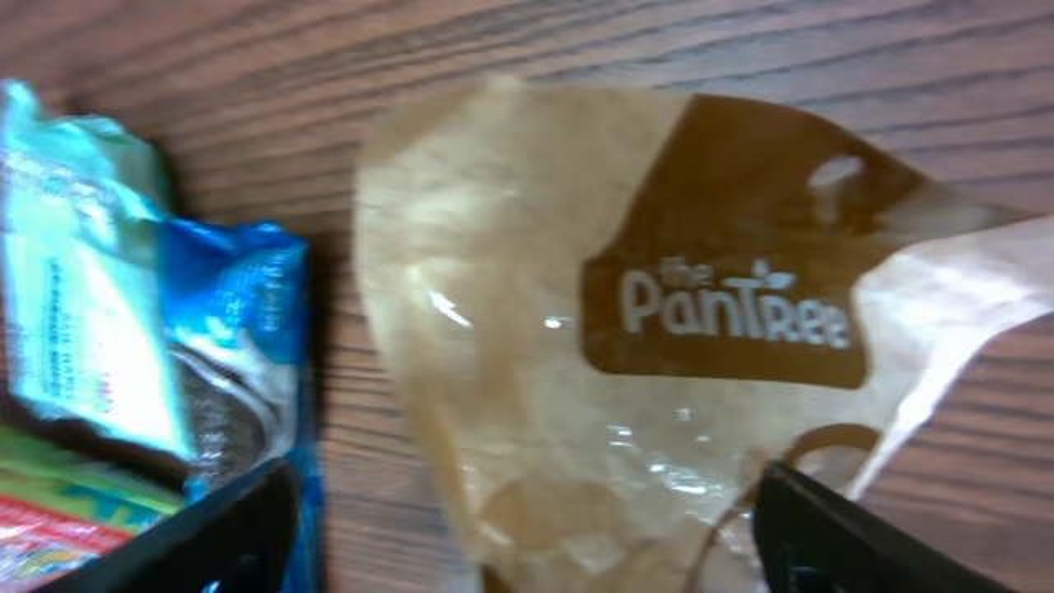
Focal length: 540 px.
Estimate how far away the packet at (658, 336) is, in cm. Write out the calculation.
True size ≈ 18.1 cm
Edges: (374, 336), (990, 336)
Apparent size = 990 - 374 = 616 px
Distance = focal length · true size / apparent size = 540 · 18.1 / 616 = 15.9 cm
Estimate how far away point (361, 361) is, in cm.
18.9
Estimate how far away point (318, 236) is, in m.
0.185
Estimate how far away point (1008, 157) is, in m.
0.136
